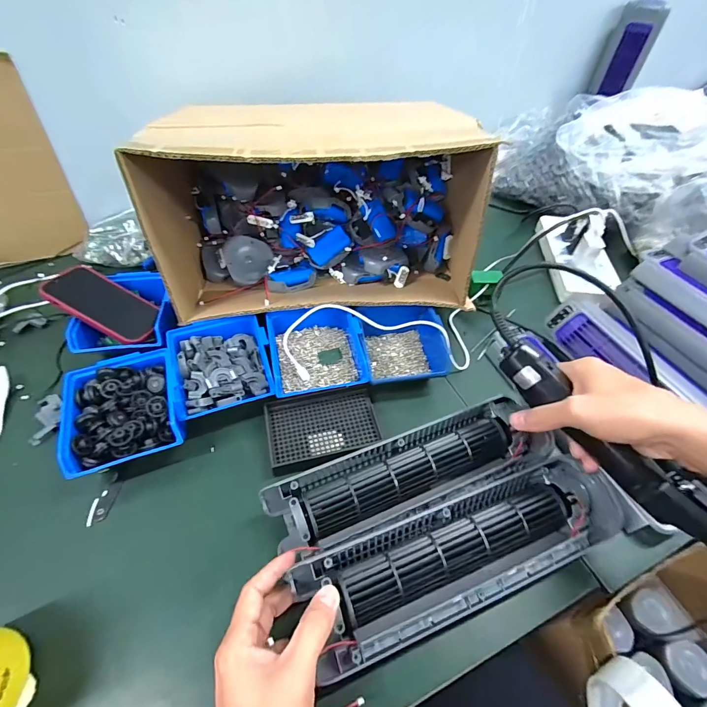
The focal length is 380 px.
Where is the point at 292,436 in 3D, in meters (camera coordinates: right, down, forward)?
(-0.074, 0.102, 0.462)

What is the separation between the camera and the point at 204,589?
0.378 metres

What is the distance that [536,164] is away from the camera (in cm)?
79.6

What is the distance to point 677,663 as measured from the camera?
2.181 ft

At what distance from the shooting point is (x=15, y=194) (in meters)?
0.611

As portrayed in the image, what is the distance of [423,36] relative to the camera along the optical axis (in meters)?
1.301

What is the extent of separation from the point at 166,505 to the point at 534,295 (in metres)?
0.612

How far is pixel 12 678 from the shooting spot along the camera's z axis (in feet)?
1.004

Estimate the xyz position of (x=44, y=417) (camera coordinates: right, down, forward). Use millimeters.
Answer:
(-388, 81, 475)

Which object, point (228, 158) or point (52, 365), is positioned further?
point (52, 365)

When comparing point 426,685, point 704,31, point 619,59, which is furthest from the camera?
point 704,31

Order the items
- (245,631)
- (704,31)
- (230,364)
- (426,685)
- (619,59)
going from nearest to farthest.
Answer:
1. (245,631)
2. (426,685)
3. (230,364)
4. (619,59)
5. (704,31)

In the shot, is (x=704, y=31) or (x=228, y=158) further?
(x=704, y=31)

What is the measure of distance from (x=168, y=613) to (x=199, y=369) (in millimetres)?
268

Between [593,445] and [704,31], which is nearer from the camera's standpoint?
[593,445]

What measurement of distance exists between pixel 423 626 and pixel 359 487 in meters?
0.123

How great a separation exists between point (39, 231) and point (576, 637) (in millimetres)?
1107

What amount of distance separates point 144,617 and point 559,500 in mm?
415

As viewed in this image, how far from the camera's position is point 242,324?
531 mm

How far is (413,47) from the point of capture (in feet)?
4.429

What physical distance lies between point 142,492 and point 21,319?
1.283ft

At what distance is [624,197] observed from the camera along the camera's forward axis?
2.275 ft

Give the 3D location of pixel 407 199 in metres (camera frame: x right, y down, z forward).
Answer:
(0.083, -0.235, 0.576)
